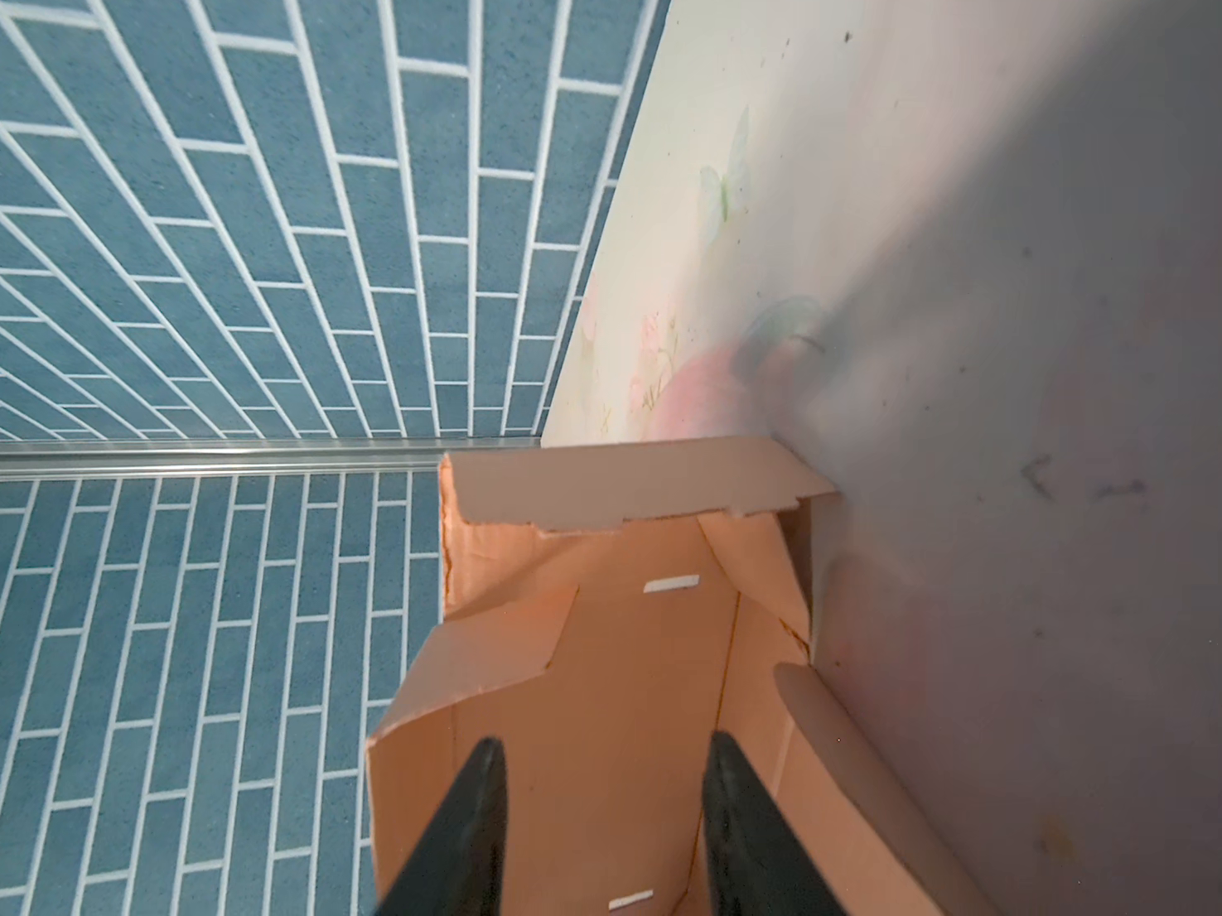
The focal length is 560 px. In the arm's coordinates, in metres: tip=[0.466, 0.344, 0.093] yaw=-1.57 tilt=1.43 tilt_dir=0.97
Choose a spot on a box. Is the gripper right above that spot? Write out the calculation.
Box: at (683, 586)
Where the gripper would land: (970, 730)
Gap right in the image ≈ -0.082 m
Gap up in the image ≈ 0.017 m
Image right, in the arm's axes = (cos(yaw), sin(yaw)) = (cos(-1.57), sin(-1.57)) = (0.001, -1.000)
Image up, in the arm's axes = (-sin(yaw), cos(yaw)) = (1.000, 0.001)
Move = gap right × image right + gap up × image up = -0.082 × (0.001, -1.000) + 0.017 × (1.000, 0.001) = (0.017, 0.082) m
New position = tip + move = (0.466, 0.344) + (0.017, 0.082) = (0.483, 0.426) m
Distance to move = √(0.017² + 0.082²) = 0.084 m
Lined up (within 0.02 m)? 0.084 ≥ 0.02, so no
